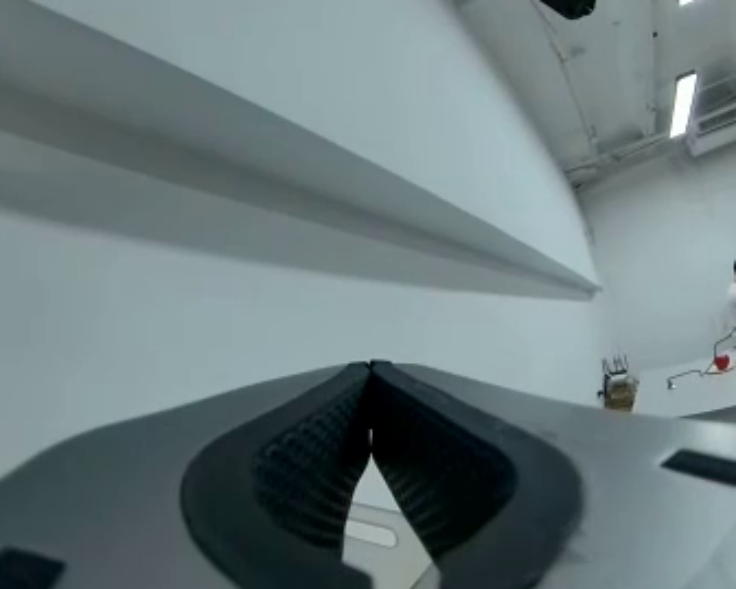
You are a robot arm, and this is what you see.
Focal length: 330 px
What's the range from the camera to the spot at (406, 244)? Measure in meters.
0.795 meters
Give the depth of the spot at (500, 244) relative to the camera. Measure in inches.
41.7 inches
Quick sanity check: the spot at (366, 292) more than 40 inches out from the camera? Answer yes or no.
no
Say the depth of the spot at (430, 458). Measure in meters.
0.087 meters
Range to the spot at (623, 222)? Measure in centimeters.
378.7 centimeters
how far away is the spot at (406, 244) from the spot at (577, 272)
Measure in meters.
1.823 meters
